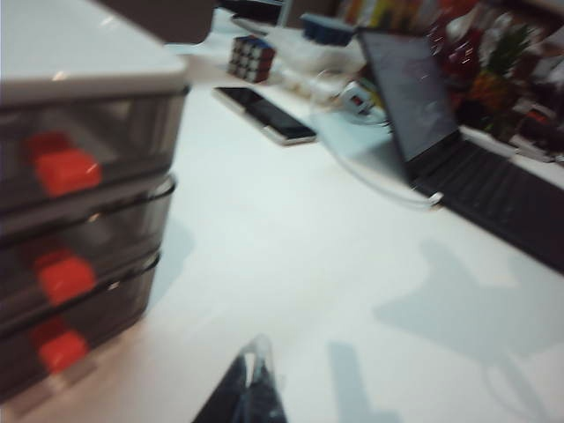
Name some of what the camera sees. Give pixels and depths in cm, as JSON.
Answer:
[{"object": "laptop", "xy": [456, 134], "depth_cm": 74.4}]

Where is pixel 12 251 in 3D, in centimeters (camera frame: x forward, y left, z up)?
(15.6, 10.7, -1.5)

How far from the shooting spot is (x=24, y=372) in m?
0.196

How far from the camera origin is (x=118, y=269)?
0.213 meters

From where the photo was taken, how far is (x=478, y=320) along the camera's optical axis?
1.175ft

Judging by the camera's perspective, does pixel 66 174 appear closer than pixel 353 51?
Yes

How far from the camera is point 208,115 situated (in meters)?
0.544

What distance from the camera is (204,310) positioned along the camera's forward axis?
0.277 m

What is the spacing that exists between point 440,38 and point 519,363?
28.55 inches

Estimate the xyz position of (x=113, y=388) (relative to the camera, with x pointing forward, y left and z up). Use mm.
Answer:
(218, 95, -95)

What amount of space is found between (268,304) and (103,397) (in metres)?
0.123

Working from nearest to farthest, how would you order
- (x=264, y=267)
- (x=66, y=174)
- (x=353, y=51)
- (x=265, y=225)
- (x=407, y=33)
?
(x=66, y=174)
(x=264, y=267)
(x=265, y=225)
(x=407, y=33)
(x=353, y=51)

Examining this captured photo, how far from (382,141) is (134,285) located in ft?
1.714

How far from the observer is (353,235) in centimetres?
41.0

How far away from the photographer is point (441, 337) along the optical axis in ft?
1.068

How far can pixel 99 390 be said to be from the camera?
0.703 ft

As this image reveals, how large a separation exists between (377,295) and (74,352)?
23.4cm

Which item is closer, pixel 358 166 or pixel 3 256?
pixel 3 256
